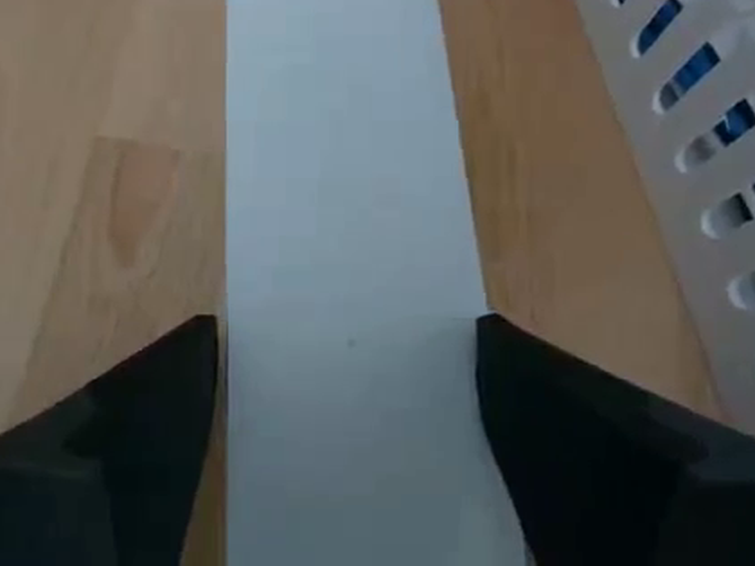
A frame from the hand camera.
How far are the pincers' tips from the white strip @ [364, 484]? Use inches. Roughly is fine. approx 1 in
